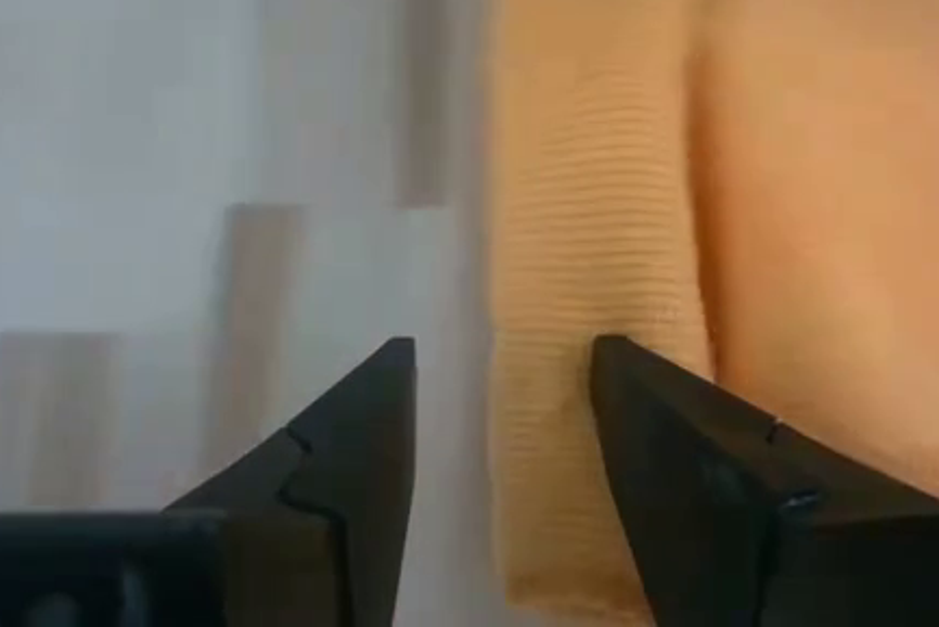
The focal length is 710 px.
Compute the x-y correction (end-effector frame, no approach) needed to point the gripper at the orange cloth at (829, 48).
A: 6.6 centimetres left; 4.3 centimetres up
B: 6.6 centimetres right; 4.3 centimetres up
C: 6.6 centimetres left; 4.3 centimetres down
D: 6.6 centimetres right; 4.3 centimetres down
B
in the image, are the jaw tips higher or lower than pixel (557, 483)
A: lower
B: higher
B
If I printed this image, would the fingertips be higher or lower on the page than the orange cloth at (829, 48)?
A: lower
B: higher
A
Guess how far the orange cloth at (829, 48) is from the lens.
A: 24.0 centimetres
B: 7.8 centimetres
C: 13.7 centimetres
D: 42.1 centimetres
C
